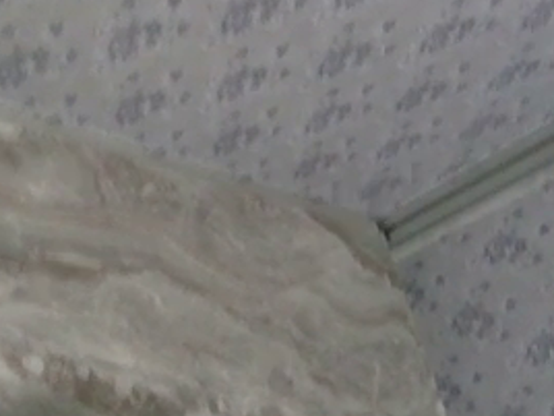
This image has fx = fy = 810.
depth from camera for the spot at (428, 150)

34.4 in.

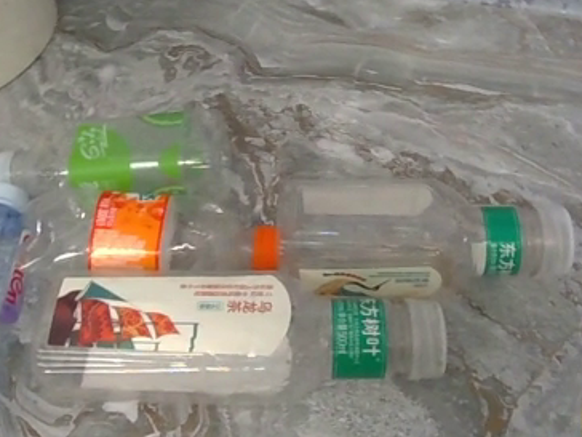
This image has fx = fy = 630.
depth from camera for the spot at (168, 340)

11.9 in.

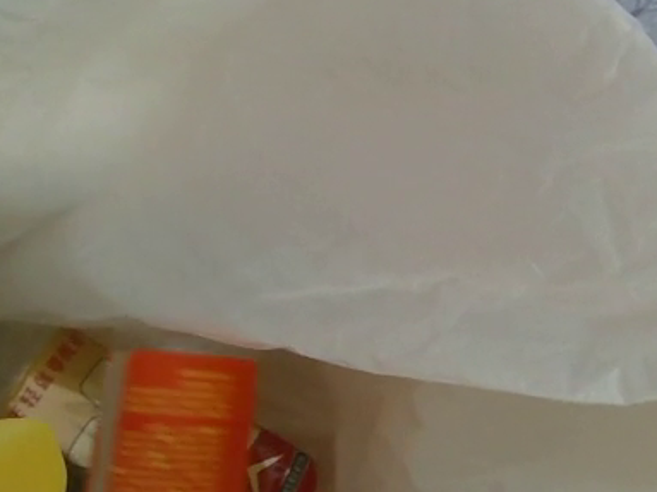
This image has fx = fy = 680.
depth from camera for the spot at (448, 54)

6.1 in.

